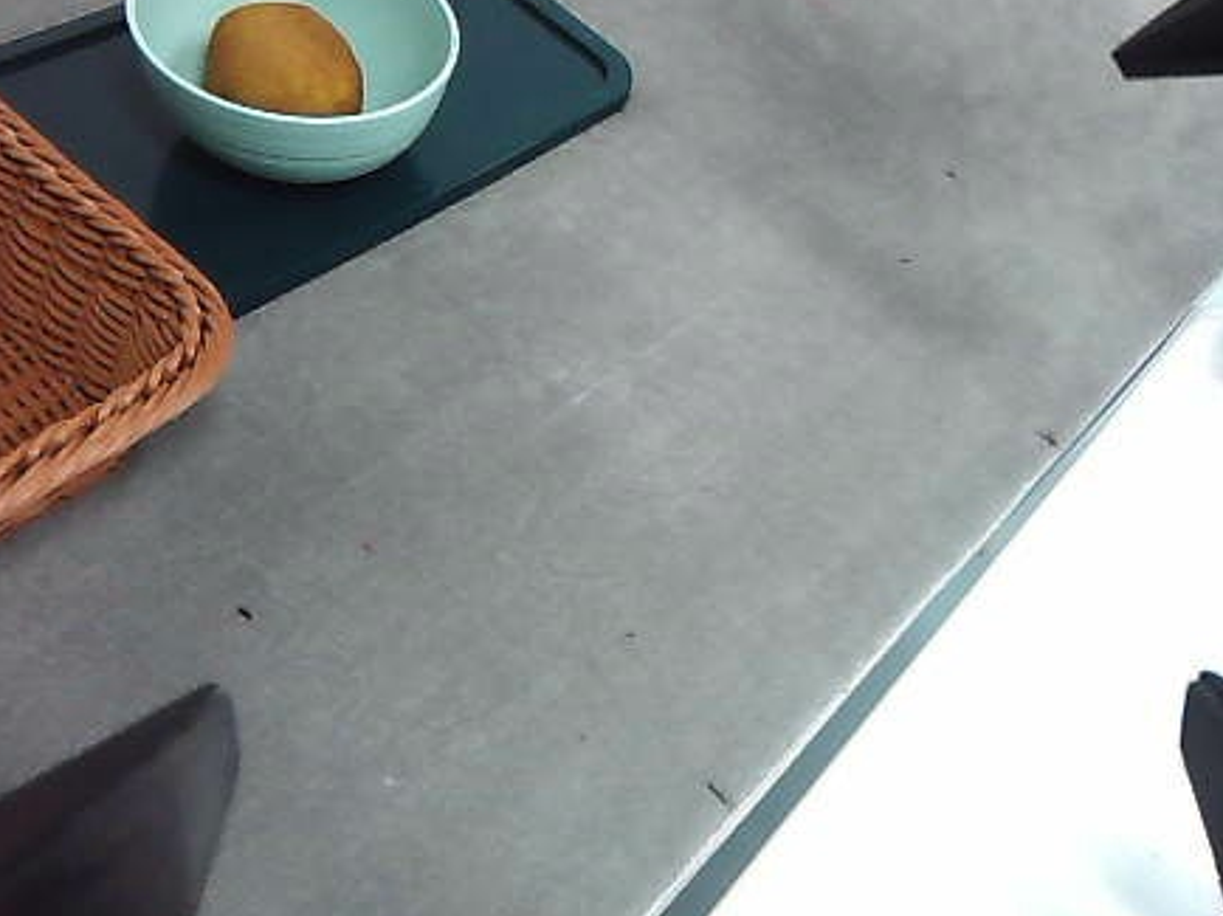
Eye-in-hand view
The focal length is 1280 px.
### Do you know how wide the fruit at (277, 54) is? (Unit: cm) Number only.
5.4

